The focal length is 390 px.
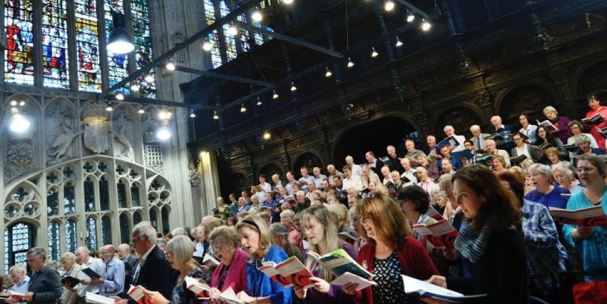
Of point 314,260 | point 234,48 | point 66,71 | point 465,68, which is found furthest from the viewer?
point 234,48

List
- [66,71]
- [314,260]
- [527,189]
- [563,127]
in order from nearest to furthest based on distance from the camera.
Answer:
[314,260] < [527,189] < [563,127] < [66,71]

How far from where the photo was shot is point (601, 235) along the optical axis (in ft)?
7.54

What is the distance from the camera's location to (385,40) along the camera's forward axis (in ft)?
32.1

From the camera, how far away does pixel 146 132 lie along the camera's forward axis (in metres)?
14.3

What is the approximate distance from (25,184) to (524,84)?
13.3 m

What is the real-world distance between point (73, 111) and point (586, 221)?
46.8ft

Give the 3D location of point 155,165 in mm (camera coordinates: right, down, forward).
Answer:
(-5312, 463, 14210)

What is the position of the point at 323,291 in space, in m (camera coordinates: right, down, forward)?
(0.12, 0.80, 2.28)

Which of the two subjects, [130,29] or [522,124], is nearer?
[522,124]

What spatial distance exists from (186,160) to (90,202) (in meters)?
3.35

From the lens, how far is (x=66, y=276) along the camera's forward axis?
4.25 metres

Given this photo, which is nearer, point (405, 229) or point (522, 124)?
point (405, 229)

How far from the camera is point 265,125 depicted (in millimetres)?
12515

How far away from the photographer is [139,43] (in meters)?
15.2

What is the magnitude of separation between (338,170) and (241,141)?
146 inches

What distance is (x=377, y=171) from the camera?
29.6 ft

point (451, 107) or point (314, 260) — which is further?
point (451, 107)

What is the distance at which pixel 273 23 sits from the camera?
14768 millimetres

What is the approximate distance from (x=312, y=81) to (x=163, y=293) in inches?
341

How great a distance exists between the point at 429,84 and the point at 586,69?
10.1 feet

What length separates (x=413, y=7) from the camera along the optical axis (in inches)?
298

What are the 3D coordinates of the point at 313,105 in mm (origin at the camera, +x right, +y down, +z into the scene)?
(290, -1326, 11303)
